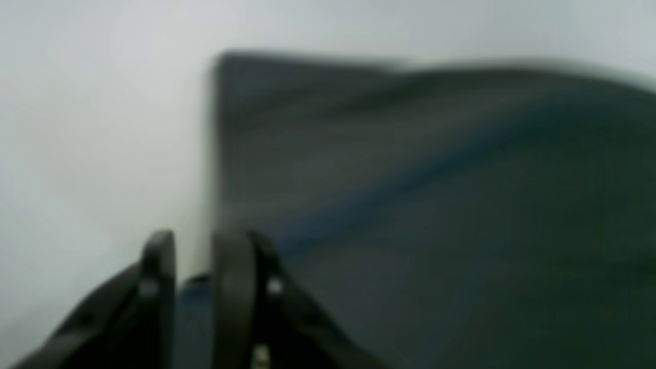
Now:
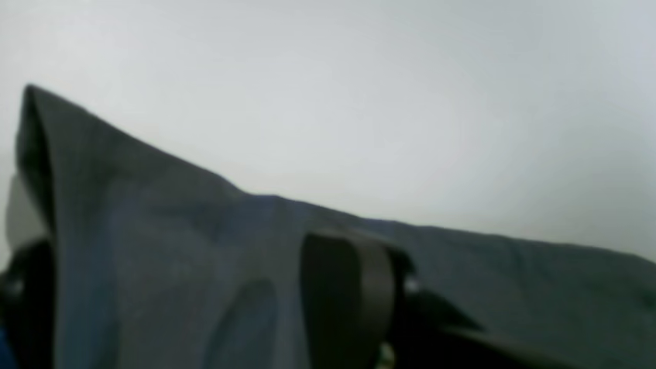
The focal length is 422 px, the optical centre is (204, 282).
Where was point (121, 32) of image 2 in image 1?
out of view
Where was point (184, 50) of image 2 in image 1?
out of view
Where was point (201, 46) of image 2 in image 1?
out of view
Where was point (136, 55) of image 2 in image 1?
out of view
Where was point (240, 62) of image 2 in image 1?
out of view
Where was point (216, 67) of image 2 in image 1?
out of view
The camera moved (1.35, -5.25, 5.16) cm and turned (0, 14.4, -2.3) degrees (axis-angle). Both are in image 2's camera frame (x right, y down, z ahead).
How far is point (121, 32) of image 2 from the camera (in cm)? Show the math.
In image 1: out of view, so can't triangulate
Estimated depth: about 12.6 cm
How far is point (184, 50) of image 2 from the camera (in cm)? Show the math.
In image 1: out of view, so can't triangulate
Estimated depth: about 13.3 cm
